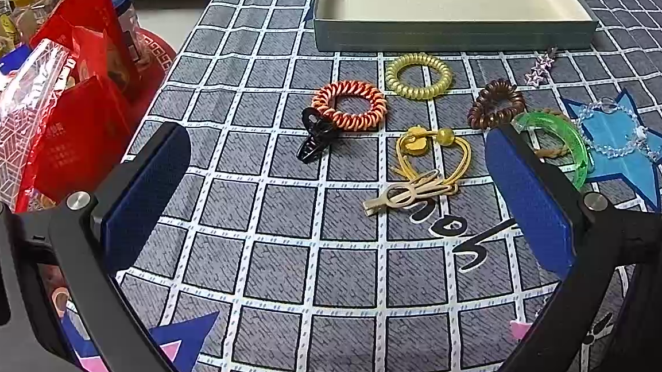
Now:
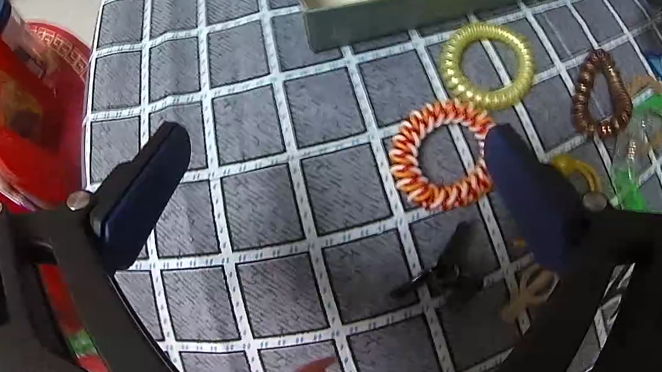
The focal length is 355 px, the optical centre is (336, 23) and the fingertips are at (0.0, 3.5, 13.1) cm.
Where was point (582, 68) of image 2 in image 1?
[485, 87]
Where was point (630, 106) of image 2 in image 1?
[515, 113]
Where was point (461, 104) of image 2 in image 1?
[389, 88]
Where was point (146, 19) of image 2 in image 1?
[233, 19]
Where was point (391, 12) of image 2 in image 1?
[365, 34]
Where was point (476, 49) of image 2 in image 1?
[416, 69]
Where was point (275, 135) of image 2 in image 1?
[280, 81]
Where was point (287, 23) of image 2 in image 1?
[310, 36]
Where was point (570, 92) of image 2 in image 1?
[474, 103]
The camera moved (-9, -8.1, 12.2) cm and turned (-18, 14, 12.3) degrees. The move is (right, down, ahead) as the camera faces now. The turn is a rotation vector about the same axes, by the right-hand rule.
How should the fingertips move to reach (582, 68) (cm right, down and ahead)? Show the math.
In image 1: (485, 87)
Lens distortion: too large to triangulate
Estimated depth: about 16.7 cm
Right of the camera: about 14.1 cm
Down from the camera: about 2.6 cm
Offset = (right, down, depth) - fingertips = (14.1, 2.6, 16.7) - (0.0, 3.5, 13.1) = (14.1, -0.9, 3.6) cm
Is that point where the fingertips would close? no
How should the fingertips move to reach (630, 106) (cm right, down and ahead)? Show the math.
In image 1: (515, 113)
Lens distortion: too large to triangulate
Estimated depth: about 14.2 cm
Right of the camera: about 16.2 cm
Down from the camera: about 4.6 cm
Offset = (right, down, depth) - fingertips = (16.2, 4.6, 14.2) - (0.0, 3.5, 13.1) = (16.2, 1.1, 1.1) cm
Is that point where the fingertips would close? no
